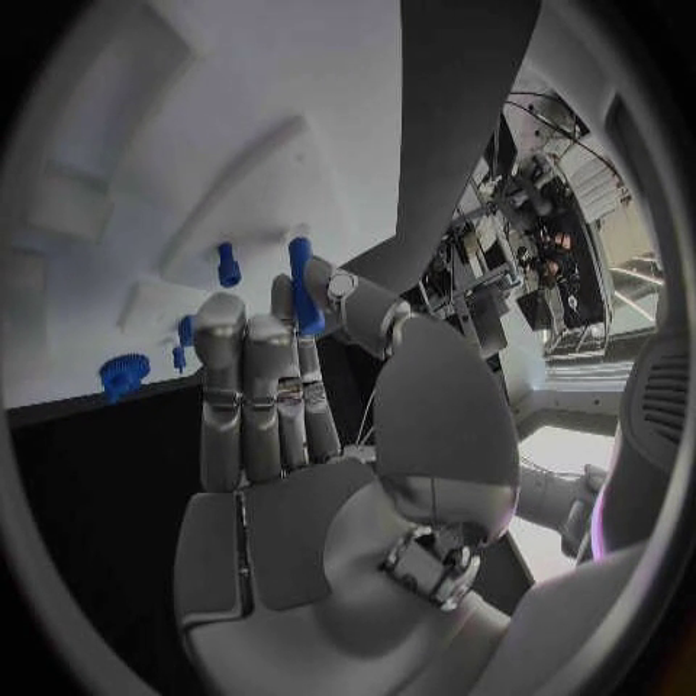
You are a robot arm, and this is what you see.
**Question:** What distance separates point column 203, row 229 from the camera?
**Answer:** Around 8.0 cm

**Question:** how about point column 251, row 450, is it farther than 5 cm from the camera
**Answer:** Yep

**Question:** Of point column 432, row 242 and point column 342, row 398, which lies nearer to the camera?
**Answer:** Point column 432, row 242

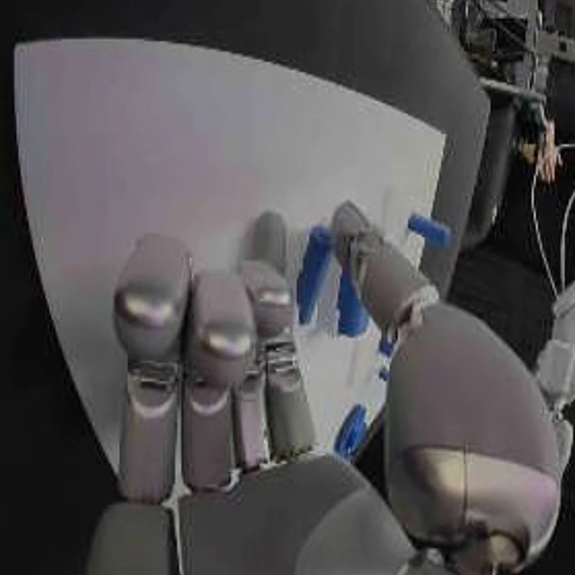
**Question:** What distance separates point column 95, row 510 from the camera?
**Answer:** Around 10.9 cm

**Question:** how about point column 116, row 367, is it farther than 4 cm from the camera
**Answer:** Yep

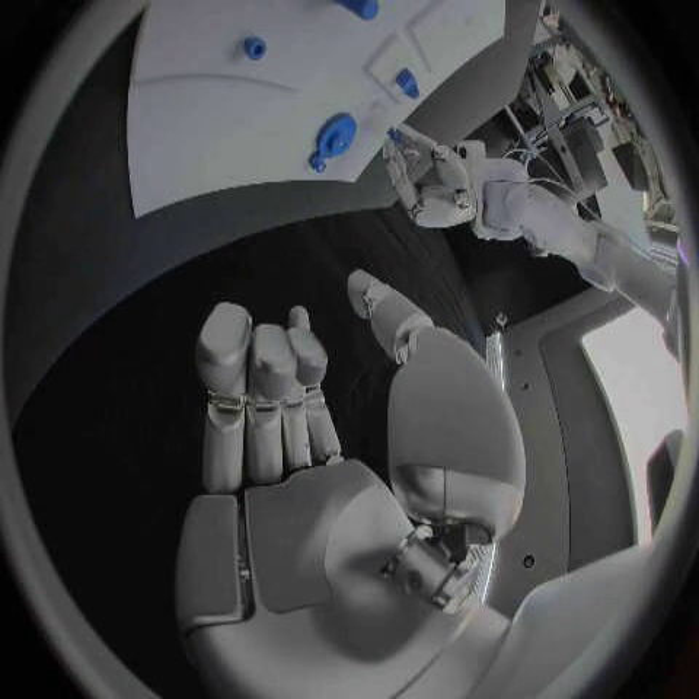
**Question:** What distance separates point column 222, row 198 from the camera?
**Answer:** Around 18.5 cm

**Question:** how about point column 290, row 217, is it farther than 50 cm from the camera
**Answer:** Nope

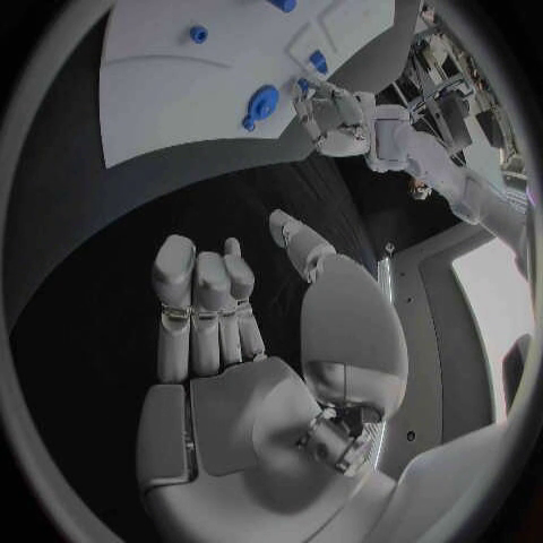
**Question:** What distance separates point column 209, row 156 from the camera?
**Answer:** Around 25.7 cm

**Question:** how about point column 187, row 146, is it farther than 8 cm from the camera
**Answer:** Yep

